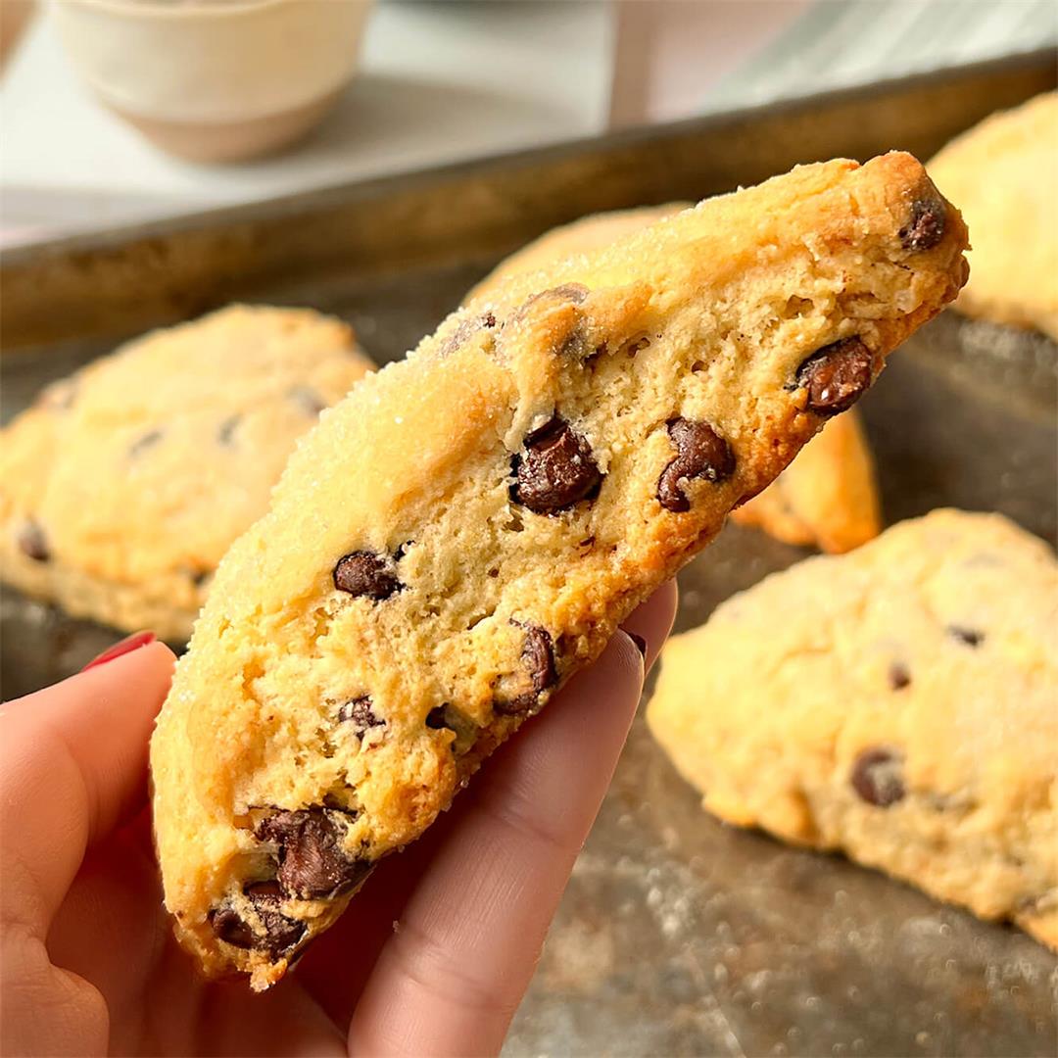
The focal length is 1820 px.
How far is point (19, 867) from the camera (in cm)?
18.8
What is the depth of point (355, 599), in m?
0.182
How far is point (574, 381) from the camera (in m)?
0.182
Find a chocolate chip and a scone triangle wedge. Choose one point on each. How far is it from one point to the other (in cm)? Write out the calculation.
Chocolate chip: at (312, 854), depth ≈ 18.3 cm
Scone triangle wedge: at (506, 528), depth ≈ 18.4 cm
Difference in the image plane ≈ 3.8 cm
Depth difference = 18.4 − 18.3 = 0.1 cm
Straight-line distance = √(difference in the image plane² + depth difference²) = √(3.8² + 0.1²) = 3.8 cm
